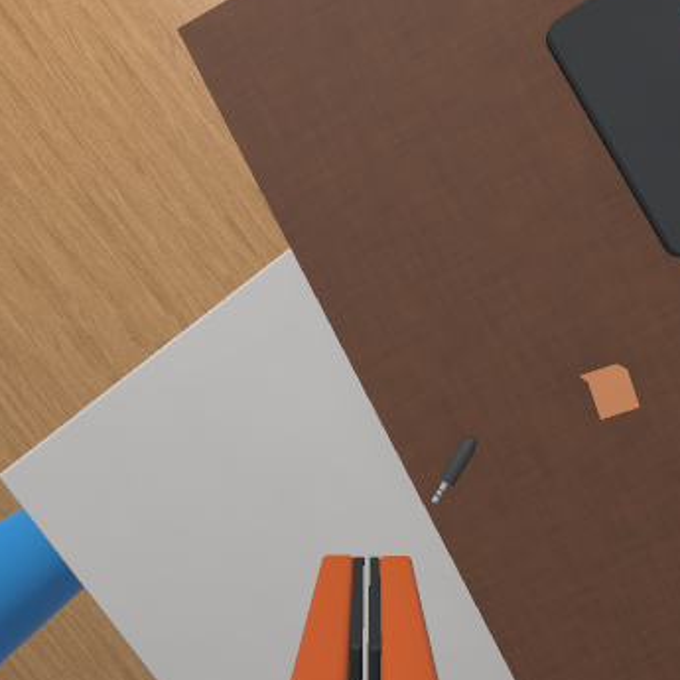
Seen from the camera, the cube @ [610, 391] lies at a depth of 34.2 cm.
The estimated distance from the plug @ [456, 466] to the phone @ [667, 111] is 21.7 cm.
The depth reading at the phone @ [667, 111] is 33.6 cm.
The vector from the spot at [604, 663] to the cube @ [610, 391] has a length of 16.2 cm.
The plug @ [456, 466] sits 36.8 cm from the camera.
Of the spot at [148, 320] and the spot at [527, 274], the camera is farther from the spot at [148, 320].
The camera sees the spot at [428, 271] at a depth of 36.9 cm.
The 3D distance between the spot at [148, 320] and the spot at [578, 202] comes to 111.0 cm.
